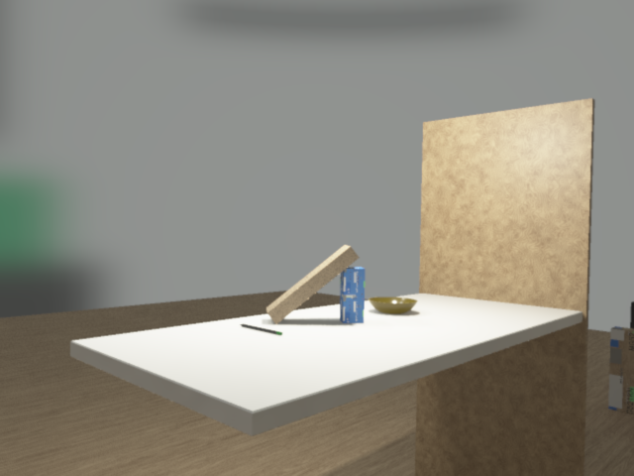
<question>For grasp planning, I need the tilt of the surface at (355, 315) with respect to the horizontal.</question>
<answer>Around 90 deg.</answer>
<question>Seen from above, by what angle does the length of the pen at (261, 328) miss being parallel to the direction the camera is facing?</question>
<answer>Around 47 deg.</answer>
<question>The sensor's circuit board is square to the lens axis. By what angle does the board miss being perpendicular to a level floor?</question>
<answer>Around 1 deg.</answer>
